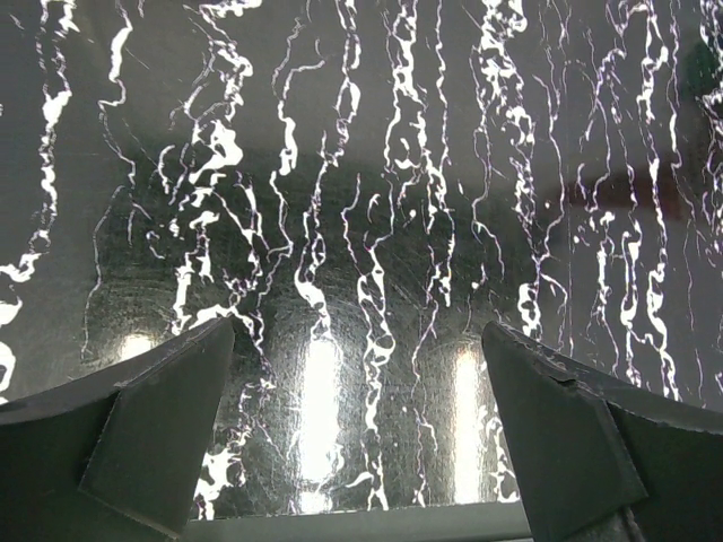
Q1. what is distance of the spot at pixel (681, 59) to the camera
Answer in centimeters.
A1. approximately 55.7 centimeters

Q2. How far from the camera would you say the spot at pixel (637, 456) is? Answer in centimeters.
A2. approximately 6.8 centimeters

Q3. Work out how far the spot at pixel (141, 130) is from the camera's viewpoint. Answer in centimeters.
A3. approximately 34.6 centimeters

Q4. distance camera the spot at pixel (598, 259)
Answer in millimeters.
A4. approximately 469 millimeters

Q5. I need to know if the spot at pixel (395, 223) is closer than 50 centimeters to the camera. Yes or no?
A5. yes

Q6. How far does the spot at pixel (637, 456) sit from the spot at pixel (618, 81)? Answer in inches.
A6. approximately 22.8 inches

